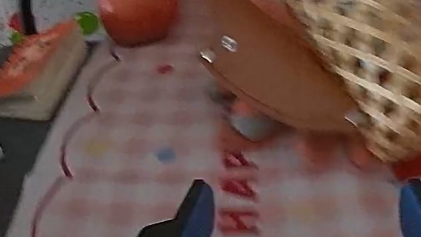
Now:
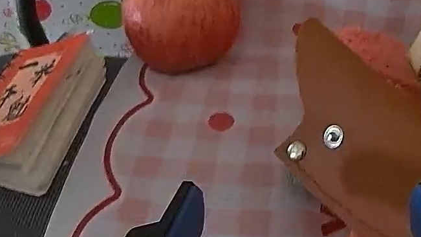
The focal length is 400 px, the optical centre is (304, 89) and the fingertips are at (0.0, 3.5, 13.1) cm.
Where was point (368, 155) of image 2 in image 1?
[253, 55]
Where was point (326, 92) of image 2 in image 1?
[227, 20]
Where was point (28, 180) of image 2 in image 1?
[36, 109]
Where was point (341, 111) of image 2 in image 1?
[237, 30]
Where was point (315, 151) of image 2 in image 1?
[220, 55]
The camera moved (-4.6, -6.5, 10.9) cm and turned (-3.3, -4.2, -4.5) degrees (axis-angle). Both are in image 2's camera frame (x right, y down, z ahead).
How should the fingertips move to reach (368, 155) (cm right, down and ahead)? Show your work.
In image 1: (253, 55)
Lens distortion: small
With the camera's turn undone = (253, 55) rotated by (3.3, 4.2, 4.5) degrees = (286, 29)
Parallax in y = 29 - 155 = -126 px
Pixels from centre = 29 - 89 = -60 px
Depth = (focal length · move down - pixels from centre · move ahead) / parallax = (400 · (-6.5) - (-60) · 10.9) / (-126) = (-2600 - (-654)) / (-126) = -1946 / (-126) = 15.4 cm
Right of the camera = (x - centre x) · depth / focal length = (368 - 304) · 15.4 / 400 = 2.5 cm
Down from the camera = (y - centre y) · depth / focal length = (155 - 89) · 15.4 / 400 = 2.5 cm
Offset = (right, down, depth) - fingertips = (2.5, 2.5, 15.4) - (0.0, 3.5, 13.1) = (2.5, -1.0, 2.3) cm
Between the fingers? no
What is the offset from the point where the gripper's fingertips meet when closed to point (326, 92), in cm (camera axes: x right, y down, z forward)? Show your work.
In image 1: (227, 20)
Lens distortion: small
With the camera's turn undone = (227, 20) rotated by (3.3, 4.2, 4.5) degrees = (263, -8)
Parallax in y = -8 - 92 = -100 px
Pixels from centre = -8 - 89 = -97 px
Depth = (focal length · move down - pixels from centre · move ahead) / parallax = (400 · (-6.5) - (-97) · 10.9) / (-100) = (-2600 - (-1057.3)) / (-100) = -1542.7 / (-100) = 15.4 cm
Right of the camera = (x - centre x) · depth / focal length = (326 - 304) · 15.4 / 400 = 0.8 cm
Down from the camera = (y - centre y) · depth / focal length = (92 - 89) · 15.4 / 400 = 0.1 cm
Offset = (right, down, depth) - fingertips = (0.8, 0.1, 15.4) - (0.0, 3.5, 13.1) = (0.8, -3.4, 2.3) cm
Between the fingers? no
